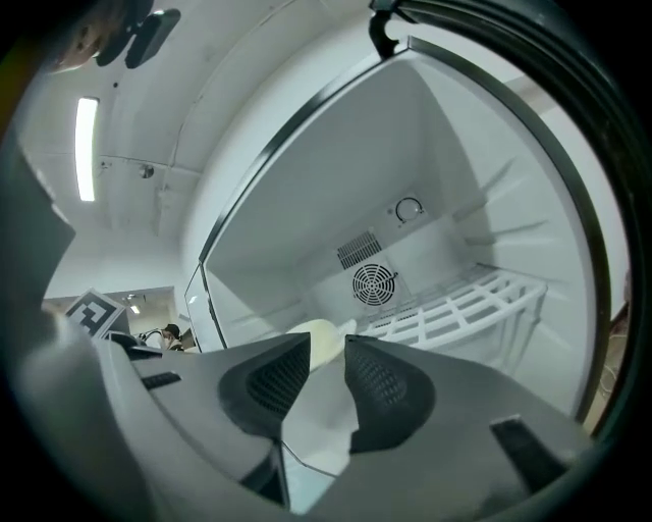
A grasp on the fan grille requires a jaw opening of about 8 centimeters.
